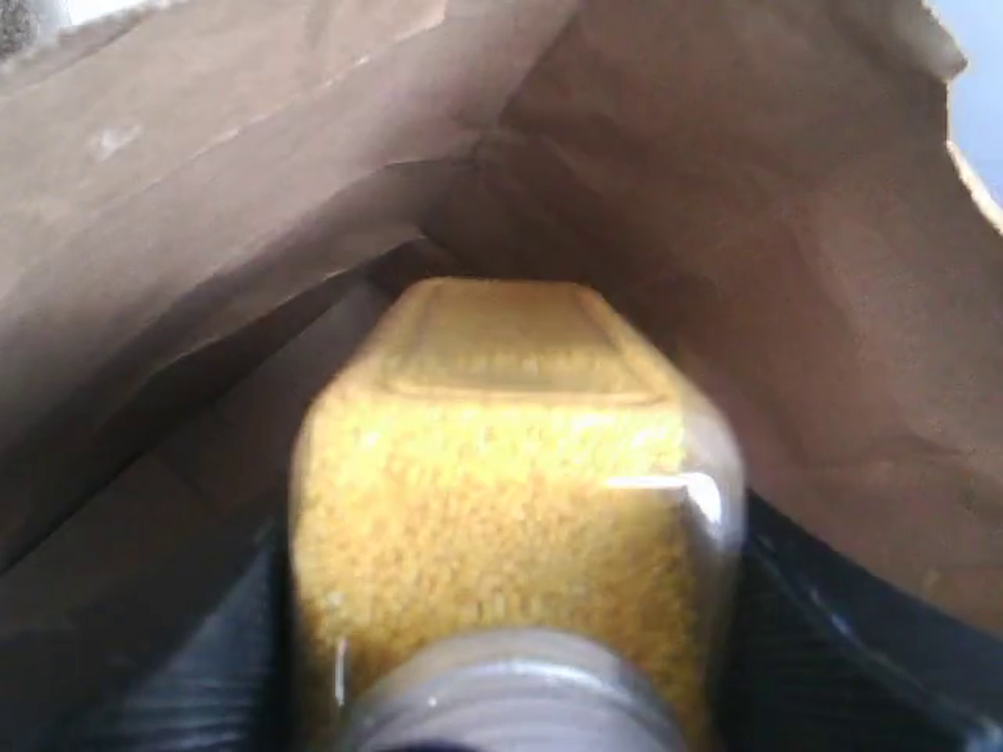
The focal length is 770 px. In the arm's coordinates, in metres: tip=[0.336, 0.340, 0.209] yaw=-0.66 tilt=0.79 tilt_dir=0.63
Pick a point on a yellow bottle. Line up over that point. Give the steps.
Yellow bottle: pixel (511, 516)
Spot straight below the gripper: (509, 561)
Offset right in the picture ≈ -0.012 m
Offset up in the picture ≈ -0.001 m
Picture right, in the arm's axes = (cos(yaw), sin(yaw)) = (cos(-0.66), sin(-0.66)) = (0.790, -0.613)
Picture up, in the arm's axes = (-sin(yaw), cos(yaw)) = (0.613, 0.790)
Move = offset right × picture right + offset up × picture up = -0.012 × (0.790, -0.613) + (-0.001) × (0.613, 0.790) = (-0.010, 0.007) m
Target = tip + move = (0.336, 0.340) + (-0.010, 0.007) = (0.326, 0.347) m
Length of the move = √((-0.010)² + 0.007²) = 0.012 m
Lined up before the move (within 0.02 m)? 0.012 < 0.02, so yes
